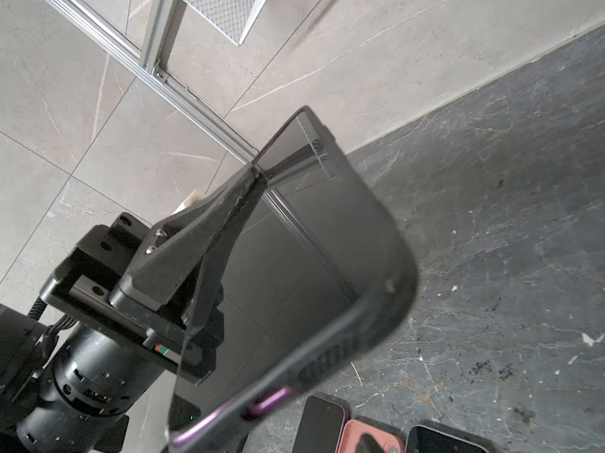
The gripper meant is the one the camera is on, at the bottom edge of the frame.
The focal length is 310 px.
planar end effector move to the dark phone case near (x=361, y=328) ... 1.5 centimeters to the right; 5.7 centimeters up
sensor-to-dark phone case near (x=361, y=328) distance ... 5.1 centimeters
